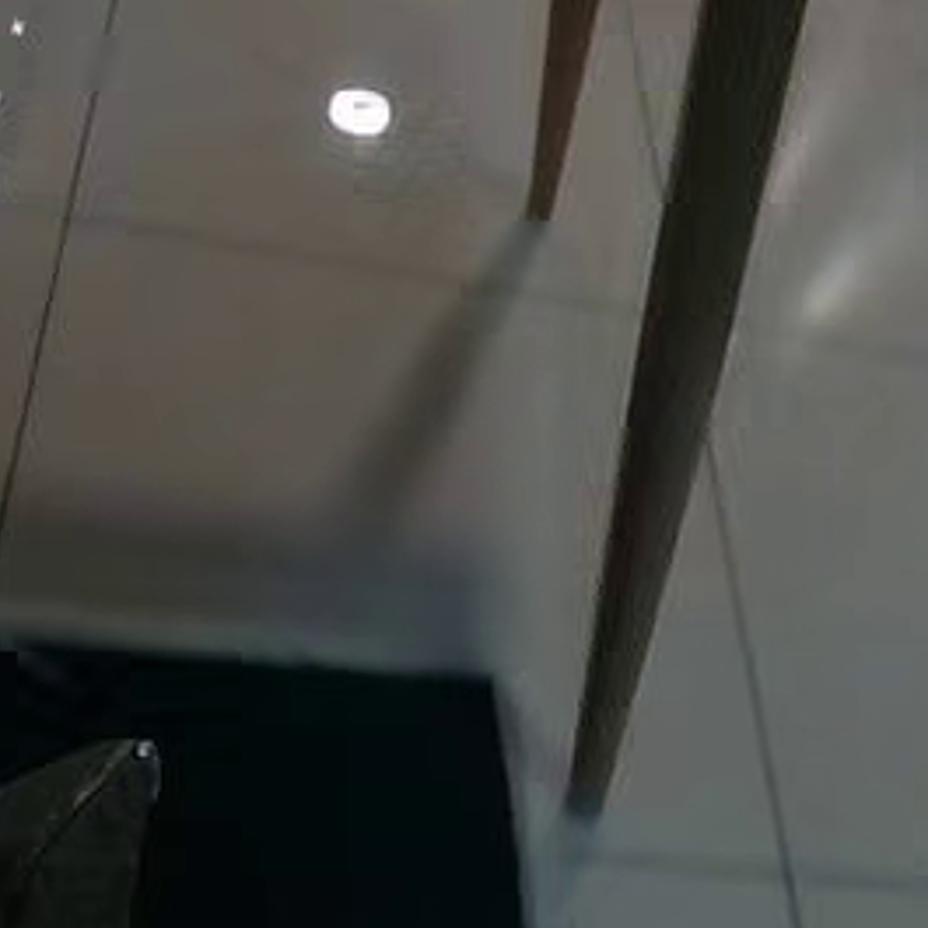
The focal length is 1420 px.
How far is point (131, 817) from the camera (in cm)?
10.9
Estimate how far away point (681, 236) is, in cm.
64.6
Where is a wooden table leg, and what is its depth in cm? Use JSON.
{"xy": [695, 351], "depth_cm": 68.0}
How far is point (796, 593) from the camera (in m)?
1.101
